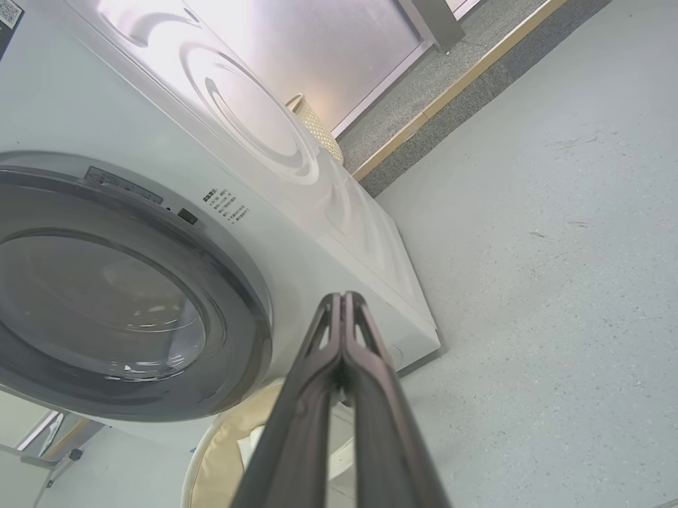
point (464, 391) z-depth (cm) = 57
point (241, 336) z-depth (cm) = 48
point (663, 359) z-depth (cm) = 41
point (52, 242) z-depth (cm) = 45
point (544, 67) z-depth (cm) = 95
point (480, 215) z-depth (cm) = 79
